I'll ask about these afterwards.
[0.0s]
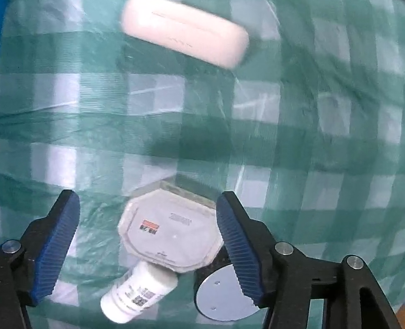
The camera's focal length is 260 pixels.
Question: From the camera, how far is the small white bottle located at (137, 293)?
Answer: Approx. 0.158 m.

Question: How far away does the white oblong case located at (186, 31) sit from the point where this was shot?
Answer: Approx. 0.123 m.

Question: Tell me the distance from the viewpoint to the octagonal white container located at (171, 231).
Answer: Approx. 0.161 m.

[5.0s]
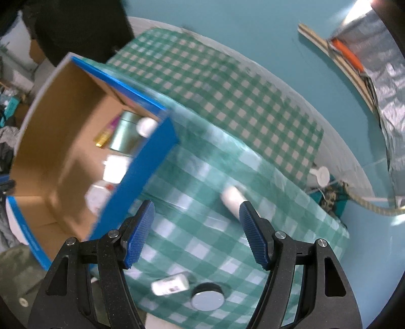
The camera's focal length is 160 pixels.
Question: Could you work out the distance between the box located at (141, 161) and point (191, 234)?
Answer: Approx. 0.145 m.

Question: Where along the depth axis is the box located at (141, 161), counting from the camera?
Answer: Approx. 0.157 m.

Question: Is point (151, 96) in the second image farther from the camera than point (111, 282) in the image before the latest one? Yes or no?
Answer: Yes.

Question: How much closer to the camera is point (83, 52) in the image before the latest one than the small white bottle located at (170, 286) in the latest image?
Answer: 0.042 m.

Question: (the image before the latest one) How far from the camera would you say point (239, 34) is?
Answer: Approx. 0.129 m.

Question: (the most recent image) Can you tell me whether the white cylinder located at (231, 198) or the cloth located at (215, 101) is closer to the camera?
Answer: The white cylinder.

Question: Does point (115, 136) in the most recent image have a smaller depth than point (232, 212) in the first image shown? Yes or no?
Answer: No.

